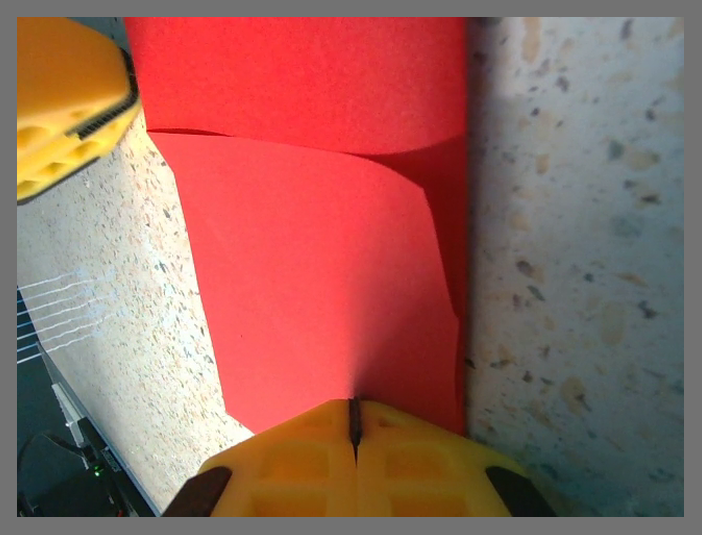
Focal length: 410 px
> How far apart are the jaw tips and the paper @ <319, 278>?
Something like 3.5 cm.
